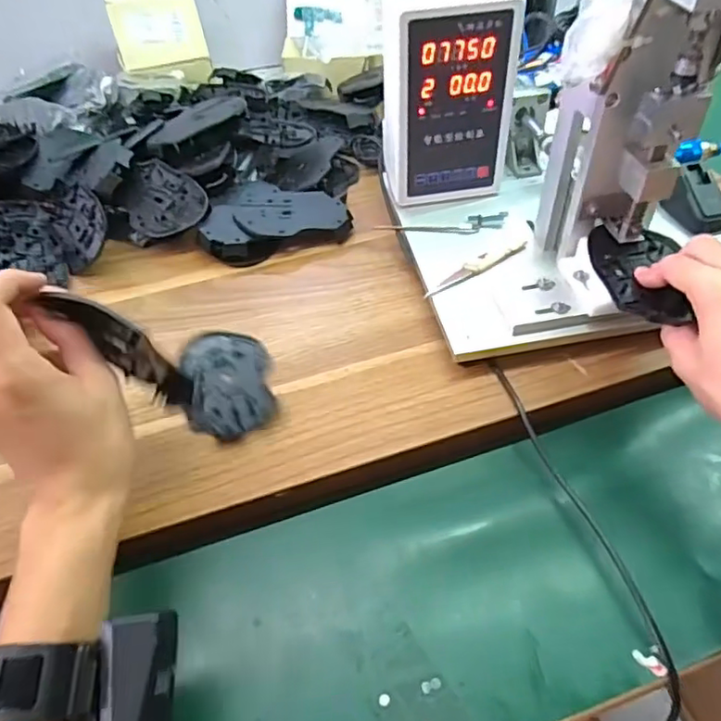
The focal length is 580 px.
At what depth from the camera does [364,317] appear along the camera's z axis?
20.18 inches

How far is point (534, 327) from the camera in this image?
45.6 cm

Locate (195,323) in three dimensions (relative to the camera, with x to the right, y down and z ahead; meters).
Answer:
(-0.147, -0.032, 0.516)

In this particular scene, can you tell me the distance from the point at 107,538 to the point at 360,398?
0.662ft

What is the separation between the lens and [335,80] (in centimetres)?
84.3

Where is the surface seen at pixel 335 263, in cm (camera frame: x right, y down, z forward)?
(-2.5, -9.5, 57.2)

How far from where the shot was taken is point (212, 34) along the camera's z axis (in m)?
0.90

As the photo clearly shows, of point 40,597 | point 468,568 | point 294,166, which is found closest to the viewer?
point 40,597

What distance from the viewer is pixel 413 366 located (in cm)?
47.3

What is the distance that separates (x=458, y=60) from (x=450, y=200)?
0.429ft

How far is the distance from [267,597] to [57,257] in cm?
41.0

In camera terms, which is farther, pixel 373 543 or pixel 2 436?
pixel 373 543

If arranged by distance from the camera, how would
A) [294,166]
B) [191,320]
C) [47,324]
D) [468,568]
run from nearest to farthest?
[47,324]
[468,568]
[191,320]
[294,166]

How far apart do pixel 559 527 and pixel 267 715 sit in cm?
22.3

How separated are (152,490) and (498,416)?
0.819 feet

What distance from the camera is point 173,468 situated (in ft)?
1.32

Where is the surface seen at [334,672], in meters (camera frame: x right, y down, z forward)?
(-0.016, 0.186, 0.347)

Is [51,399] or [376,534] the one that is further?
[376,534]

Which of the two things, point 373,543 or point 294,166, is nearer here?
point 373,543

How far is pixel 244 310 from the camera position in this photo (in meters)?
0.53

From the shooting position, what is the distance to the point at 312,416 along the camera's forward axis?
44.3 cm

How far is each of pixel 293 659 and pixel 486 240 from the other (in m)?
0.38

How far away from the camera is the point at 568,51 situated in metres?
0.38
